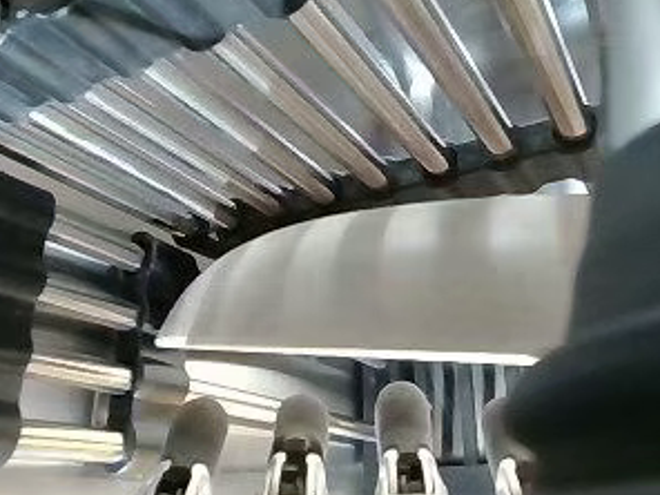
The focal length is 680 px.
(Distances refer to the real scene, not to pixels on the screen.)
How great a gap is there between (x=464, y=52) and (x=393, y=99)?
0.057 ft

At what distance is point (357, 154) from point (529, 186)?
0.138 feet

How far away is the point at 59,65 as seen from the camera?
0.406 feet

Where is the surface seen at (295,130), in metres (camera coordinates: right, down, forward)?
(-0.007, -0.026, 0.148)

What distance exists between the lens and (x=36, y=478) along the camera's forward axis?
0.164 meters

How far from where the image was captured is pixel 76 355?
159 millimetres

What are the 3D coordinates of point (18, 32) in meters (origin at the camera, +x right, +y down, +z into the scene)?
(-0.053, -0.037, 0.117)

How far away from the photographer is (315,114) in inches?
5.57

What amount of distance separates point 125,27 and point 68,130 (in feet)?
0.144

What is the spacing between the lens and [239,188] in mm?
176

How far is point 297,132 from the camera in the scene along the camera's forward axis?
0.488 feet

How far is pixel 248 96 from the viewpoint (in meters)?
0.135

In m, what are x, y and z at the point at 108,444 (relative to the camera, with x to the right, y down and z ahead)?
(-0.052, 0.047, 0.162)

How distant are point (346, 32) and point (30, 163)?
0.283 ft

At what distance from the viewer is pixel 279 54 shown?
4.99 inches

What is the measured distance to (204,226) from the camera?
0.639ft
